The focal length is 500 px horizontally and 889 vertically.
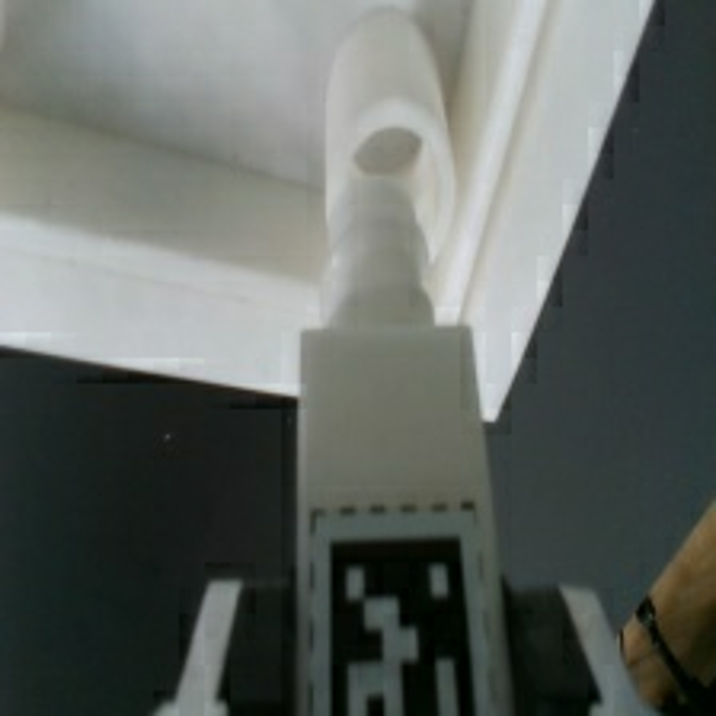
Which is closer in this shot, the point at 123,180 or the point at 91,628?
the point at 123,180

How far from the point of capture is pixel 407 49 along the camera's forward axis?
126 millimetres

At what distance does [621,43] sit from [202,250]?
0.105 meters

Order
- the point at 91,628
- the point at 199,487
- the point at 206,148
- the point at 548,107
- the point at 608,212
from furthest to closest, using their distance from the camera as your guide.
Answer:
the point at 91,628 → the point at 199,487 → the point at 608,212 → the point at 206,148 → the point at 548,107

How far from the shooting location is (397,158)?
0.137 m

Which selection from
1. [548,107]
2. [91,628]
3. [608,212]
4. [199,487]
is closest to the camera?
[548,107]

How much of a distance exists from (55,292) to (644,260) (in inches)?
7.35

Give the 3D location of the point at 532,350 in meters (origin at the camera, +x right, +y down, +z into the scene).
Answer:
(0.065, -0.001, 0.194)

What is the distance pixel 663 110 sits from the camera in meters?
0.155

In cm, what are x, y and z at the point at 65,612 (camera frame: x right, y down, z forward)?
(-14.6, 7.2, 24.9)

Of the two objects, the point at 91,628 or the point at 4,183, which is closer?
the point at 4,183

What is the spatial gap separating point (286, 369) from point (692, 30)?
130 millimetres

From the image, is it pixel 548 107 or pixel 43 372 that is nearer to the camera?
pixel 548 107

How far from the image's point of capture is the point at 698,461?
233 mm

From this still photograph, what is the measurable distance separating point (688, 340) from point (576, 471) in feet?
0.179

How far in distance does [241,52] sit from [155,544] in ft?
0.485

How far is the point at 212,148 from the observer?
0.479 ft

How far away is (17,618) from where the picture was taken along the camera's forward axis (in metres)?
0.249

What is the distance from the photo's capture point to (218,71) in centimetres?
13.7

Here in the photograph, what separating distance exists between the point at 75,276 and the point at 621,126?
6.25 inches

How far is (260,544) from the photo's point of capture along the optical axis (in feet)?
0.775

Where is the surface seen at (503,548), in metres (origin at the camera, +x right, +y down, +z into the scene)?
(0.070, 0.055, 0.252)

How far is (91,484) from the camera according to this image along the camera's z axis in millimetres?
210
